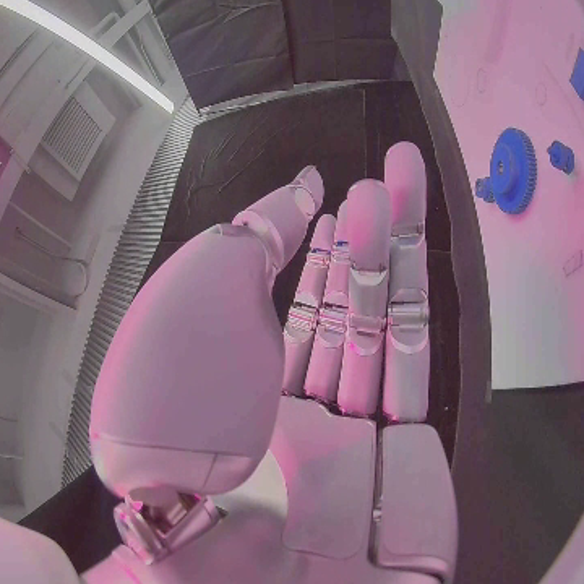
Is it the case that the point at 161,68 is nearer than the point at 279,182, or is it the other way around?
the point at 279,182

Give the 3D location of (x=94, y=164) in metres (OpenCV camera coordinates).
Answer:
(-1.724, -0.885, 1.307)

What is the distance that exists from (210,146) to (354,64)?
928 mm

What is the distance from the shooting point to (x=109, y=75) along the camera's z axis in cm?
114.9

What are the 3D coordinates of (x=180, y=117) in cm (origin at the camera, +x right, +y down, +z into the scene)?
(-92.7, -119.9, 149.1)

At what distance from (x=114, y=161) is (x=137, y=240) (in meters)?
0.868

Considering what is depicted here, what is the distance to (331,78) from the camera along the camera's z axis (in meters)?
0.993

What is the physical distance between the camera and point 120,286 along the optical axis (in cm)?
109.0

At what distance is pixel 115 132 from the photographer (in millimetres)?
1412

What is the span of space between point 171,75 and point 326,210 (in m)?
2.339

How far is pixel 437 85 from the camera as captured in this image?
0.264 metres

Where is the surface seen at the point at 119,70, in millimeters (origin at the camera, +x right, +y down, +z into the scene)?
(-1134, -1198, 877)

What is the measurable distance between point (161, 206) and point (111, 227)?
0.531 meters

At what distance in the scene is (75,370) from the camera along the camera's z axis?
960 mm

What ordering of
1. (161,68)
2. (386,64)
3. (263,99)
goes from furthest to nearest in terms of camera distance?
1. (161,68)
2. (263,99)
3. (386,64)

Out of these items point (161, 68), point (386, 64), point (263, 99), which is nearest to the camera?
point (386, 64)

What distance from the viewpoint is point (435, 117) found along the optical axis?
29.7 centimetres

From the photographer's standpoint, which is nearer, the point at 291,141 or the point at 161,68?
the point at 291,141

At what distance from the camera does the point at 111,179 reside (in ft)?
4.381

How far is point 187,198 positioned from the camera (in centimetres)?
109.8

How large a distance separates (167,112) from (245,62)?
1124 millimetres

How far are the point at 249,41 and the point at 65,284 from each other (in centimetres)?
189.1
